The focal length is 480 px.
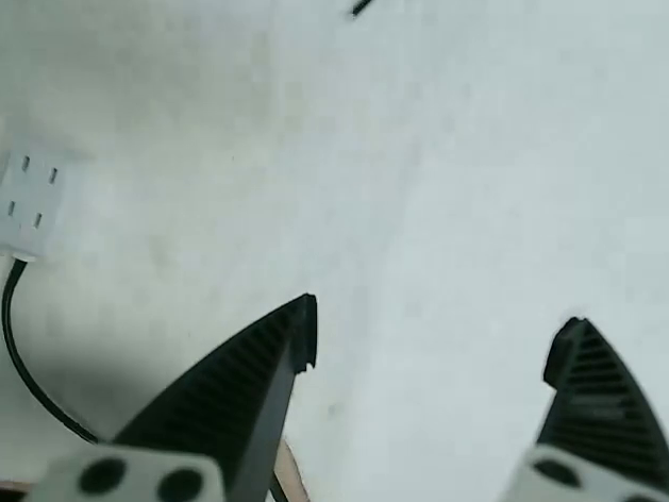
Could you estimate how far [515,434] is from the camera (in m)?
0.283

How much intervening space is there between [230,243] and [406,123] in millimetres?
107

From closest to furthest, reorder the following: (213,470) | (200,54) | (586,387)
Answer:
(213,470)
(586,387)
(200,54)

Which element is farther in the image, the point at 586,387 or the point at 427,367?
the point at 427,367

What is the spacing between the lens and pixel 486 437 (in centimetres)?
28.3

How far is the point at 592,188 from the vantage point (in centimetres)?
25.1

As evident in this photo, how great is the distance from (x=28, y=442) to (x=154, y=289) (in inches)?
4.54

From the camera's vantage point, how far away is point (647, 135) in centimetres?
24.7

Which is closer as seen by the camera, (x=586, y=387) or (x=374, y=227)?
(x=586, y=387)

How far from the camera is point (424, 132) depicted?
239 millimetres

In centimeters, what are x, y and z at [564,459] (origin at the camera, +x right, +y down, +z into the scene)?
(3.5, 3.2, 7.5)

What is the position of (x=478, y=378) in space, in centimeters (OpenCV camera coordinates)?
(8.0, 7.1, 27.3)

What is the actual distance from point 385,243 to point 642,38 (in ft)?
0.524

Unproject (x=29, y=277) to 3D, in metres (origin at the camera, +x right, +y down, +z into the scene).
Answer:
(-0.155, 0.013, 0.245)

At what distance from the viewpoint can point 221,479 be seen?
0.075 m

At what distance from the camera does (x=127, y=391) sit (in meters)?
0.263

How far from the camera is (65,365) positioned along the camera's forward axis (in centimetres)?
25.7

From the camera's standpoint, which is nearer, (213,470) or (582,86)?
(213,470)

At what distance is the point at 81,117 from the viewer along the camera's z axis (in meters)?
0.229

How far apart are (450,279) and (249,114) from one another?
0.438ft

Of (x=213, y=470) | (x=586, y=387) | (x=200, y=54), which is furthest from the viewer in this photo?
(x=200, y=54)

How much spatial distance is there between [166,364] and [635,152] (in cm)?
26.8

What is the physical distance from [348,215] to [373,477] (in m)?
0.156
